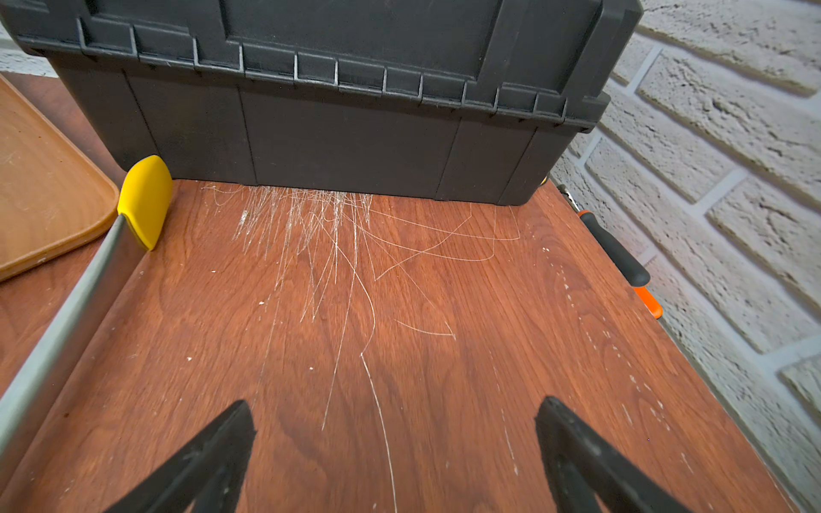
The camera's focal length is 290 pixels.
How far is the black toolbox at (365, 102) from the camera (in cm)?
21.0
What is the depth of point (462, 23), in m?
0.18
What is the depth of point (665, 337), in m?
0.24
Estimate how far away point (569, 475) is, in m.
0.08
